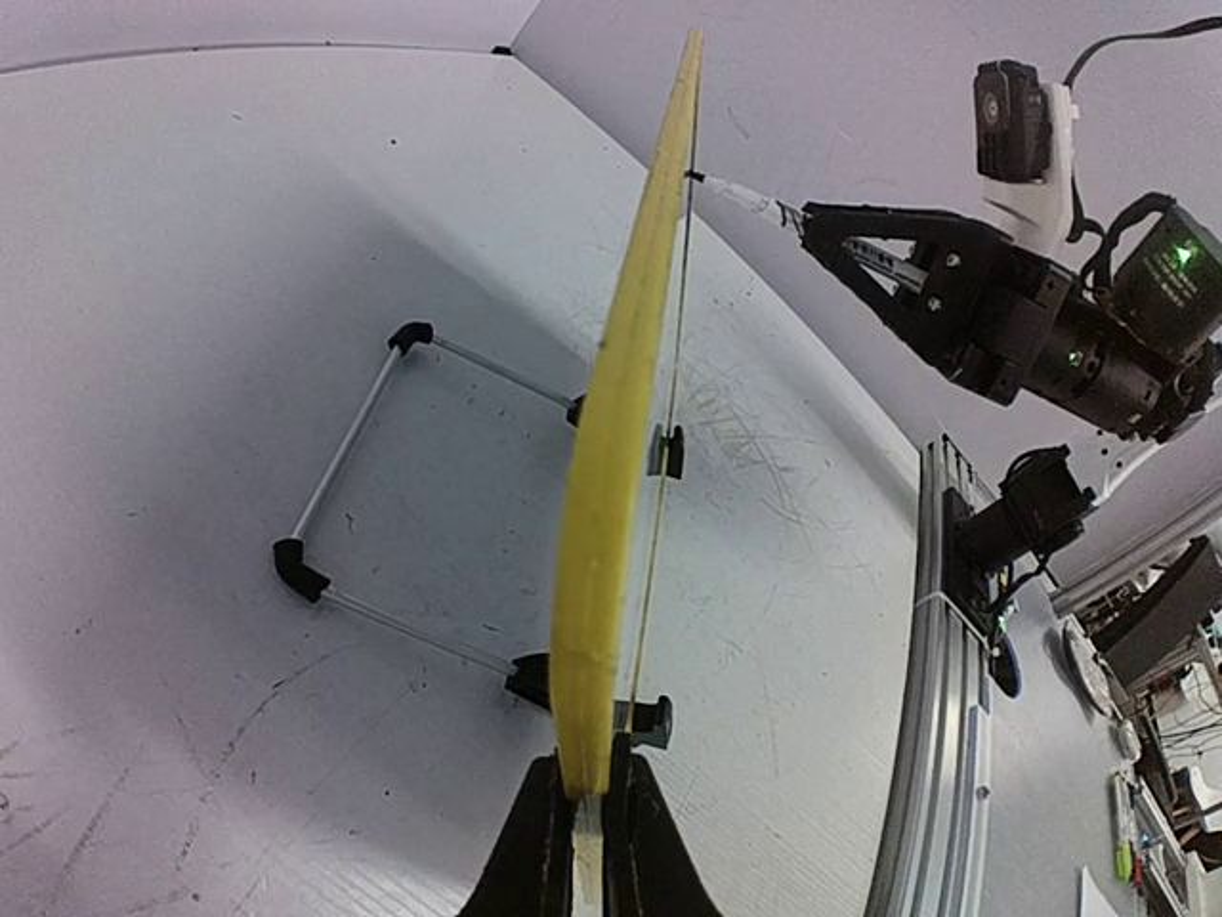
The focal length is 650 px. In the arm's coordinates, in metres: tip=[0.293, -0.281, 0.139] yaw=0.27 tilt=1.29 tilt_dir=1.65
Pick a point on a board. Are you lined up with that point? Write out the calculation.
Board: at (613, 434)
Going straight down, the gripper lands at: (361, 854)
Error right in the image: about -0.031 m (measured in the arm's xy plane; from this camera angle, the point appears right of the landing spot)
Error up in the image: about 0.017 m
Image right, in the arm's axes = (cos(yaw), sin(yaw)) = (cos(0.27), sin(0.27)) = (0.964, 0.267)
Image up, in the arm's axes = (-sin(yaw), cos(yaw)) = (-0.267, 0.964)
Move = error right * image right + error up * image up = -0.031 * (0.964, 0.267) + 0.017 * (-0.267, 0.964) = (-0.034, 0.008) m
Target = tip + move = (0.293, -0.281) + (-0.034, 0.008) = (0.259, -0.273) m
Length of the move = sqrt((-0.034)^2 + 0.008^2) = 0.035 m
Lined up (within 0.02 m)? 0.035 >= 0.02, so no
